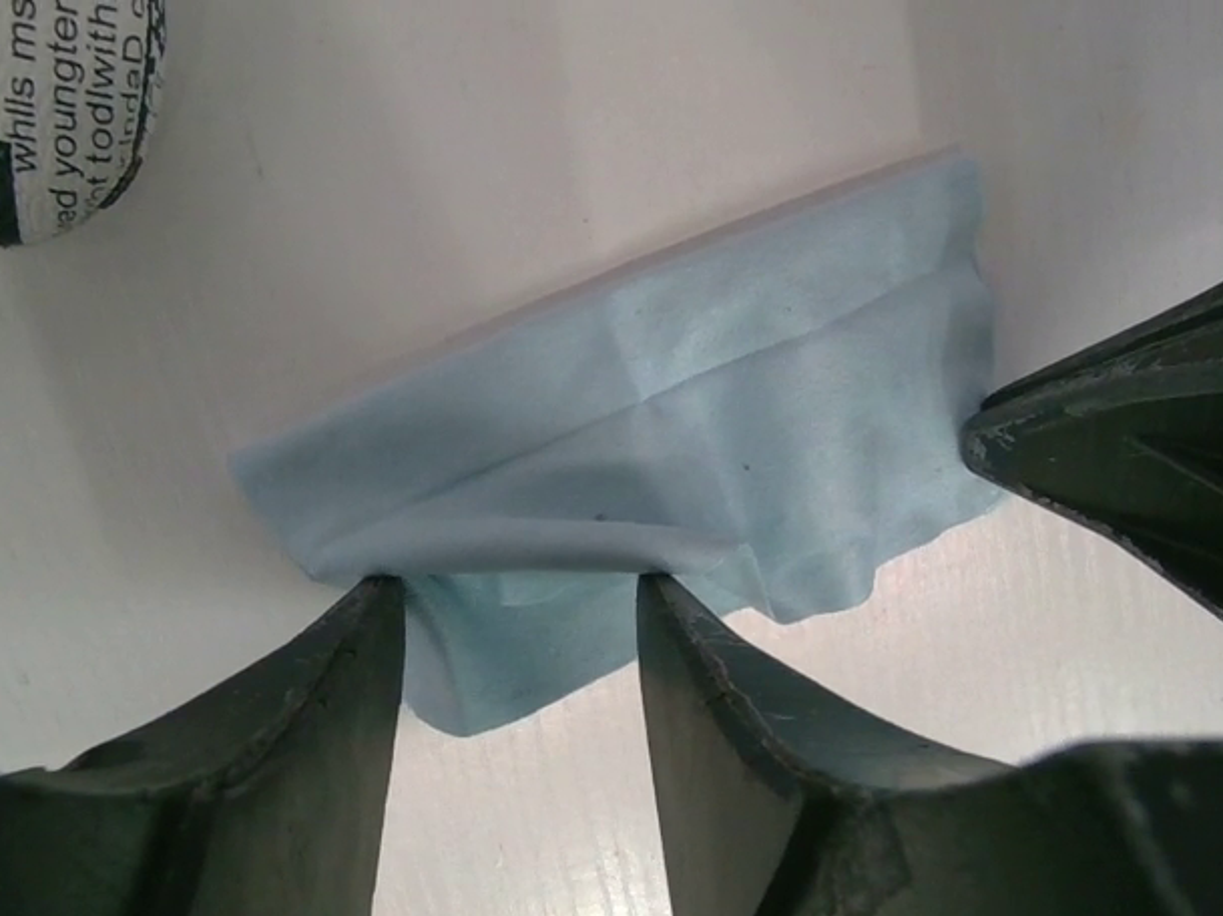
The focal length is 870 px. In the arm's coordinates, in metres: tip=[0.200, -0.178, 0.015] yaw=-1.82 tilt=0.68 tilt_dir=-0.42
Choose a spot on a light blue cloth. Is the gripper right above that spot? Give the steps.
Light blue cloth: pixel (691, 426)
Spot straight below the gripper: (515, 582)
Gap right in the image: about 0.031 m
Gap up in the image: about 0.028 m
Image right, in the arm's axes = (cos(yaw), sin(yaw)) = (cos(-1.82), sin(-1.82)) = (-0.247, -0.969)
Image up, in the arm's axes = (-sin(yaw), cos(yaw)) = (0.969, -0.247)
Move = gap right * image right + gap up * image up = 0.031 * (-0.247, -0.969) + 0.028 * (0.969, -0.247) = (0.019, -0.037) m
Target = tip + move = (0.200, -0.178) + (0.019, -0.037) = (0.219, -0.215) m
Length of the move = sqrt(0.019^2 + (-0.037)^2) = 0.042 m
Lined up (within 0.02 m)? 0.042 >= 0.02, so no
